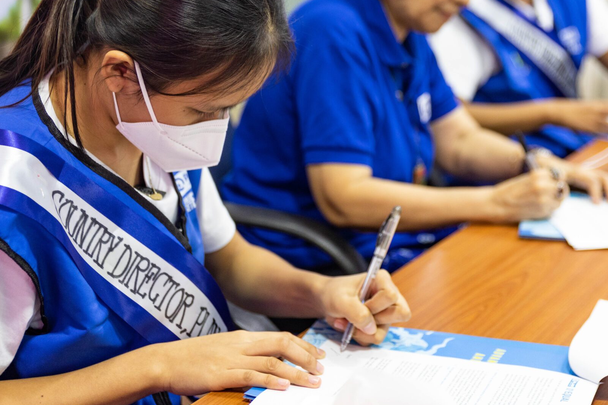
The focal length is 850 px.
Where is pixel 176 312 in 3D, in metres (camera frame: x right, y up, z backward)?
(-0.17, -0.15, -1.18)

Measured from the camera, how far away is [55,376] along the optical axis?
40.1 inches

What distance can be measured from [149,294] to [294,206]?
0.63 m

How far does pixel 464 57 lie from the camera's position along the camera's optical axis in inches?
87.0

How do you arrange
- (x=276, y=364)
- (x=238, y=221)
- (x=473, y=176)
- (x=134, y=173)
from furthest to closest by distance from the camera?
1. (x=473, y=176)
2. (x=238, y=221)
3. (x=134, y=173)
4. (x=276, y=364)

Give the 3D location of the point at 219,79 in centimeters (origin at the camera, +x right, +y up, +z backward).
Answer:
(-10, 15, -104)

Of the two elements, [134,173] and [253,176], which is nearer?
[134,173]

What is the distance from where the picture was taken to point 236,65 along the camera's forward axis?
1.03 m

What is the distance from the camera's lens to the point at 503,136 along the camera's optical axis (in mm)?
2273

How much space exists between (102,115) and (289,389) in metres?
0.42

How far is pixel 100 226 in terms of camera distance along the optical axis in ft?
3.52

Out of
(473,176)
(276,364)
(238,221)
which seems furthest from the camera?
(473,176)

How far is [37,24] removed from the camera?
110 centimetres

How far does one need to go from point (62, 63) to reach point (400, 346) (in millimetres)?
563

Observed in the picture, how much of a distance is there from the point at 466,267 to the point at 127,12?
0.67m

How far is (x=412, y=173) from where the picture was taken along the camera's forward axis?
1.83 meters

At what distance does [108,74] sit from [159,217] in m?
0.22

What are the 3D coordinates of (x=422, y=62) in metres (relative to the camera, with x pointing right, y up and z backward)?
(0.26, 0.31, -1.86)

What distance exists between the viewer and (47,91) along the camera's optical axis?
1.09 metres

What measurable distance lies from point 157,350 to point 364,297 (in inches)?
10.9

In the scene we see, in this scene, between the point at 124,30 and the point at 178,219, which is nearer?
the point at 124,30

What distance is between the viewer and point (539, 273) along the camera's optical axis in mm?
1334

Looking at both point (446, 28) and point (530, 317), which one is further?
point (446, 28)
